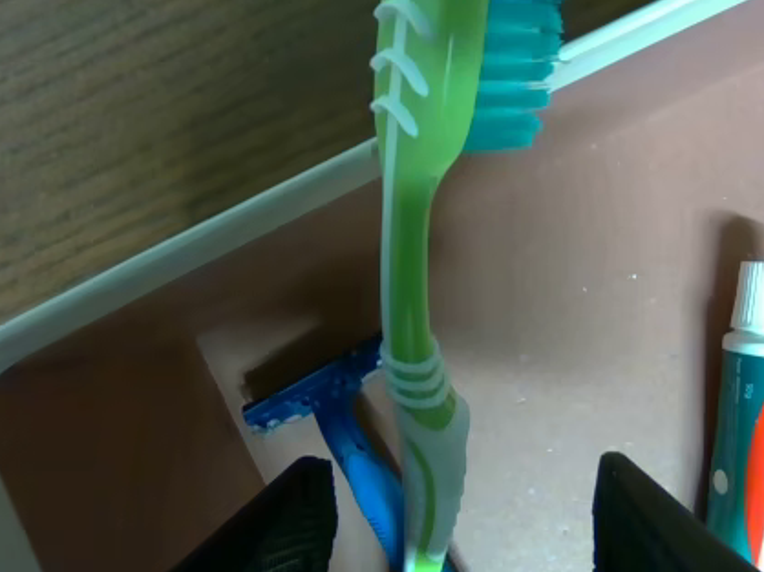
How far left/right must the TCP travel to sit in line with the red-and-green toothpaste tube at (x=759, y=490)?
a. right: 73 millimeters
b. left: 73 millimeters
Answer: a. right: 73 millimeters
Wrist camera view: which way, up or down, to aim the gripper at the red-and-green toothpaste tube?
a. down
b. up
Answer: a. down
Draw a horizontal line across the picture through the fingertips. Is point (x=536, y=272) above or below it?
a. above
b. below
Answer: a. above
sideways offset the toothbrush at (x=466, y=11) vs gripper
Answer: Right: 3 millimeters.
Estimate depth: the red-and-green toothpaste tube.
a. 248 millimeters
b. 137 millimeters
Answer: b. 137 millimeters
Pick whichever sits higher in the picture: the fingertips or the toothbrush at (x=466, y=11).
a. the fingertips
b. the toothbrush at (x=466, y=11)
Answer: b. the toothbrush at (x=466, y=11)
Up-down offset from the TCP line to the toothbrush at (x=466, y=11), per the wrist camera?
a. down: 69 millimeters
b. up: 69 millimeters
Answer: b. up: 69 millimeters
